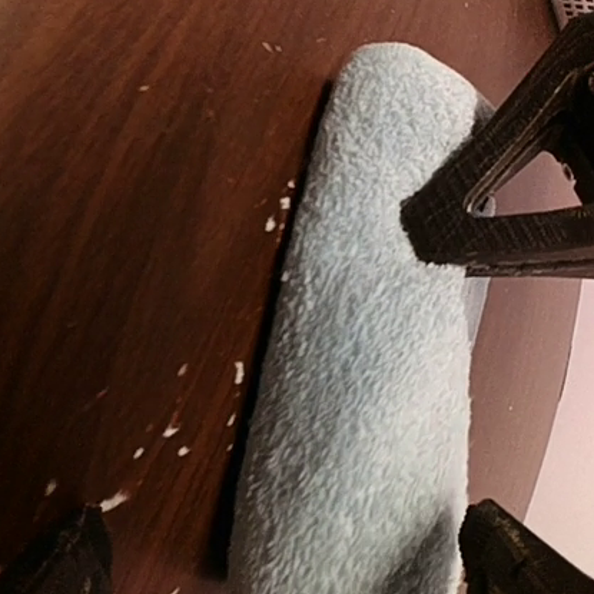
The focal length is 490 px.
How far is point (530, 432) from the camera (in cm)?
43.4
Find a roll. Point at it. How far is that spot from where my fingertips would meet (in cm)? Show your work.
Where the fingertips would meet: at (288, 534), depth ~ 9.2 cm
Roll: at (372, 349), depth ~ 10.7 cm
Ahead = object depth - fingertip depth = 10.7 - 9.2 = 1.5 cm
Right of the fingertips ~ 1.9 cm
Down from the fingertips ~ -3.8 cm
Distance = sqrt(ahead**2 + right**2 + down**2) = sqrt(1.5**2 + 1.9**2 + (-3.8)**2) = 4.5 cm
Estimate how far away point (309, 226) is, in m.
0.125
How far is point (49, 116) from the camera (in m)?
0.083
